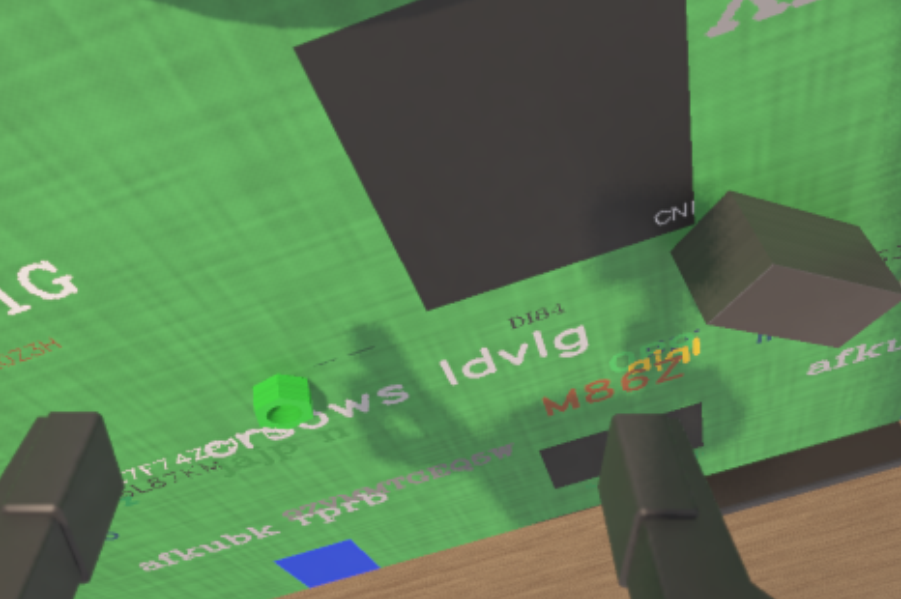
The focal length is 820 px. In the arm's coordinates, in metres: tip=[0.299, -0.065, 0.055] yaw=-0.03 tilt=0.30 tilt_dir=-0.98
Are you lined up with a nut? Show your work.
Nut: pixel (281, 395)
Where the gripper would land: (301, 58)
Offset right in the image ≈ -0.021 m
Offset up in the image ≈ -0.127 m
Image right, in the arm's axes = (cos(yaw), sin(yaw)) = (cos(-0.03), sin(-0.03)) = (1.000, -0.030)
Image up, in the arm's axes = (-sin(yaw), cos(yaw)) = (0.030, 1.000)
Move = offset right × image right + offset up × image up = -0.021 × (1.000, -0.030) + (-0.127) × (0.030, 1.000) = (-0.025, -0.126) m
Goal = tip + move = (0.299, -0.065) + (-0.025, -0.126) = (0.274, -0.191) m
Length of the move = √((-0.025)² + (-0.126)²) = 0.128 m
Lined up (within 0.02 m)? 0.128 ≥ 0.02, so no
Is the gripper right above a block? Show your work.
Block: pixel (784, 273)
Where the gripper would land: (301, 58)
Offset right in the image ≈ 0.129 m
Offset up in the image ≈ -0.068 m
Image right, in the arm's axes = (cos(yaw), sin(yaw)) = (cos(-0.03), sin(-0.03)) = (1.000, -0.030)
Image up, in the arm's axes = (-sin(yaw), cos(yaw)) = (0.030, 1.000)
Move = offset right × image right + offset up × image up = 0.129 × (1.000, -0.030) + (-0.068) × (0.030, 1.000) = (0.127, -0.072) m
Goal = tip + move = (0.299, -0.065) + (0.127, -0.072) = (0.426, -0.137) m
Length of the move = √(0.127² + (-0.072)²) = 0.146 m
Lined up (within 0.02 m)? 0.146 ≥ 0.02, so no
